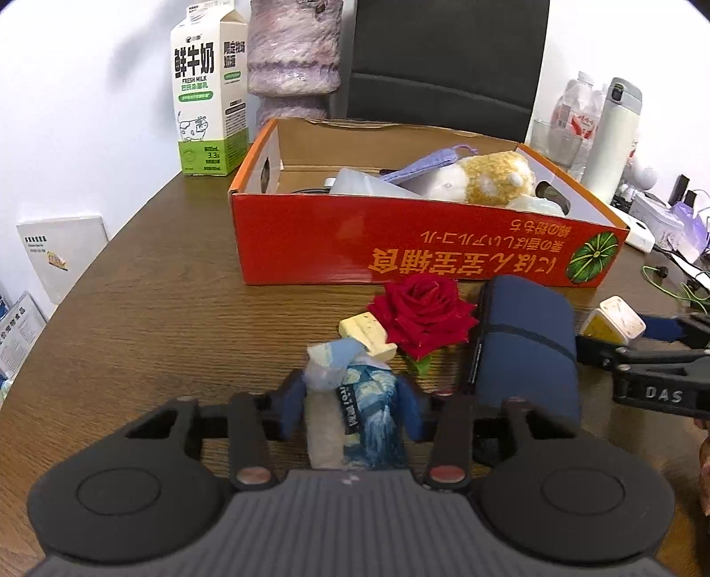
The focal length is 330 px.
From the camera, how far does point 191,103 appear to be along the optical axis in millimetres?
311

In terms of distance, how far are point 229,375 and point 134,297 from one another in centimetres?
11.1

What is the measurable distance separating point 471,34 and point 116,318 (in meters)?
0.492

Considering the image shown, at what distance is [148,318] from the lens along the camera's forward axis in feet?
0.645

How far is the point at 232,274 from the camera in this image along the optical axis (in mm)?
237

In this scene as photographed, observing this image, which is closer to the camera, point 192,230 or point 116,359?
point 116,359

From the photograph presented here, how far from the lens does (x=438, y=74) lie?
1.151 ft

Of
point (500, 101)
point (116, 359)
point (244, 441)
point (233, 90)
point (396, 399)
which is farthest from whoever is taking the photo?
point (500, 101)

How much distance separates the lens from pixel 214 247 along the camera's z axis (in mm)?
261

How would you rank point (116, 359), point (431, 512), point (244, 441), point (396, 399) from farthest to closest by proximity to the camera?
point (116, 359) → point (396, 399) → point (244, 441) → point (431, 512)

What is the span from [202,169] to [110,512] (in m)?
0.418

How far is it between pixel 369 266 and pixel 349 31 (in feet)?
1.278

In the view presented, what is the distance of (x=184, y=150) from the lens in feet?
1.165

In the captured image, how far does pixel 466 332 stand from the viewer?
0.595 feet

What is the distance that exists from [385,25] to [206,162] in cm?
28.8

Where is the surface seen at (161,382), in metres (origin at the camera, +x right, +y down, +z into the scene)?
(-0.109, 0.048, 0.163)

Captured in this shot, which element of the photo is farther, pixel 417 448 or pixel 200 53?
pixel 200 53

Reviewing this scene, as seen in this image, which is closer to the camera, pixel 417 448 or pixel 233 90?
pixel 417 448

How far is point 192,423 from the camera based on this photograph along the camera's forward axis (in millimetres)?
78

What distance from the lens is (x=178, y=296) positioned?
215 mm

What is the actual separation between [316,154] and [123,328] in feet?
0.973

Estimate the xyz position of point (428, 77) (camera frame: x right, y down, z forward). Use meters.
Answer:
(0.100, -0.286, 0.355)

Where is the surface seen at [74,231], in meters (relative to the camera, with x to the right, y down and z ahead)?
(-0.717, -0.170, 0.619)
